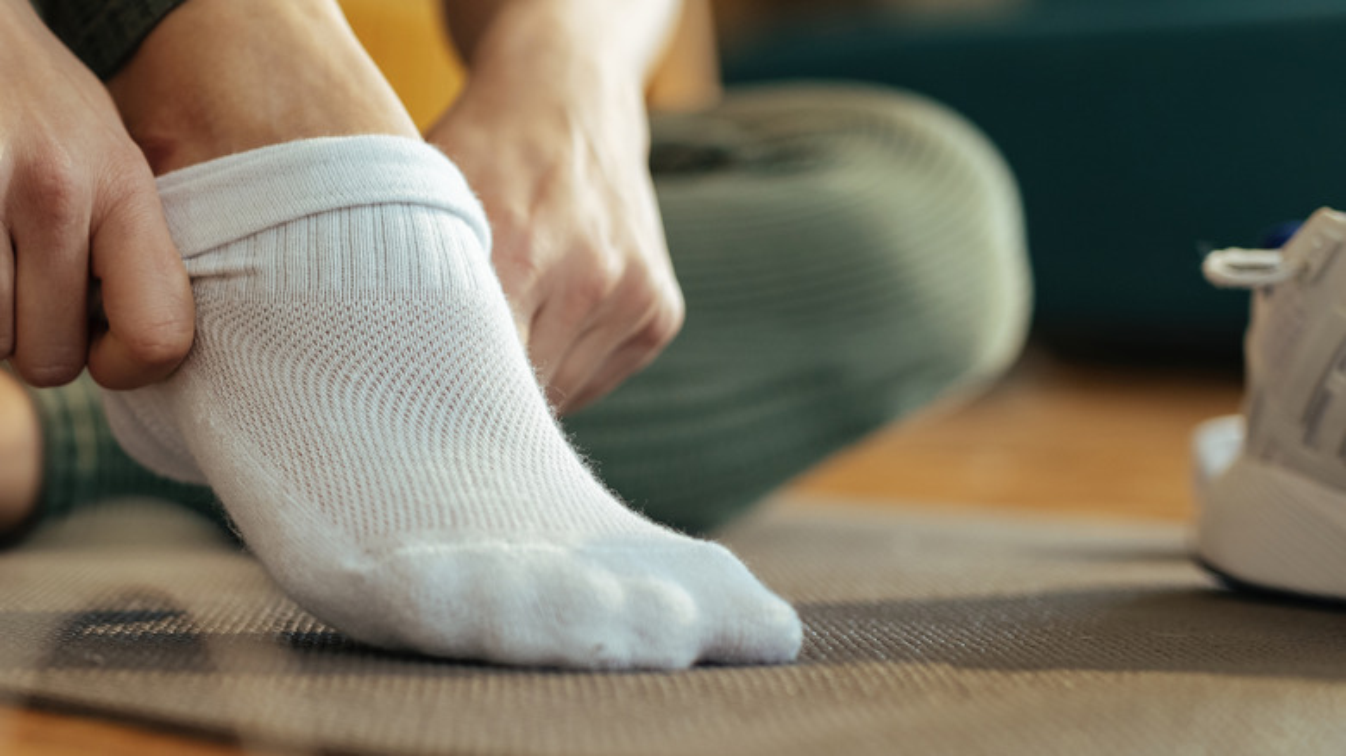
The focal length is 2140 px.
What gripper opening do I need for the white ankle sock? 0.096 metres
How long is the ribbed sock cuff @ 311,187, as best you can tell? 0.086 metres
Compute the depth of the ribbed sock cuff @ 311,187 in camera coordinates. 0.616 metres
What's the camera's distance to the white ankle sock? 0.589 metres
